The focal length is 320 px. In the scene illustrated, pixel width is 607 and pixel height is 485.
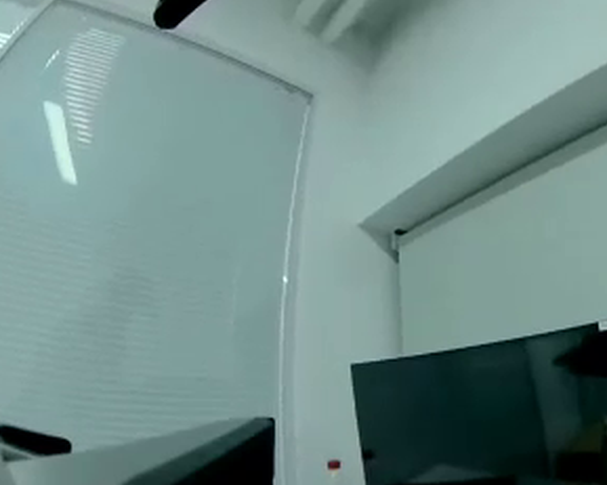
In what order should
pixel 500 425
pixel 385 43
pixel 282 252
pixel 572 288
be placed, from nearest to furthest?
pixel 500 425 → pixel 572 288 → pixel 282 252 → pixel 385 43

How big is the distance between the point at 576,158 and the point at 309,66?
48.95 inches

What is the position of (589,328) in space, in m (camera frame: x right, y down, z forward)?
(0.314, 0.096, 0.250)

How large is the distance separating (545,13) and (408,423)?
110.8cm

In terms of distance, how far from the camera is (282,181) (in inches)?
47.68

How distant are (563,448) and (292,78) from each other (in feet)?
4.977

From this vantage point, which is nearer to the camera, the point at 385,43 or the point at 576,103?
the point at 576,103

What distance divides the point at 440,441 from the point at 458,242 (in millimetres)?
648

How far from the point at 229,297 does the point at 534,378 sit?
85.3 cm

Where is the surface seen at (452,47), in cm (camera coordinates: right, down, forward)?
(48.2, -73.8, 99.4)

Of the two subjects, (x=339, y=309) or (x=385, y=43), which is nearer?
(x=339, y=309)

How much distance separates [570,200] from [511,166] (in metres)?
0.234

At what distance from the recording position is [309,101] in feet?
4.579

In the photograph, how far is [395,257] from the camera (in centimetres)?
125.2

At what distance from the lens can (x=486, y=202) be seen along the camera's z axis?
2.772ft

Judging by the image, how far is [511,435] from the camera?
1.037 feet

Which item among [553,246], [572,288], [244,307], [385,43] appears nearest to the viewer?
[572,288]

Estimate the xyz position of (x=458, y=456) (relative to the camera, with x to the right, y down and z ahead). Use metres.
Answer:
(0.221, 0.344, 0.393)

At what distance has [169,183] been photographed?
1.040 meters

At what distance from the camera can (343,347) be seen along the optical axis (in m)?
1.023

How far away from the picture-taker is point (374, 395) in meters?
0.628

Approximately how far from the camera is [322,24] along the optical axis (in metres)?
1.611

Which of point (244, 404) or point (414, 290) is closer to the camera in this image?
point (244, 404)
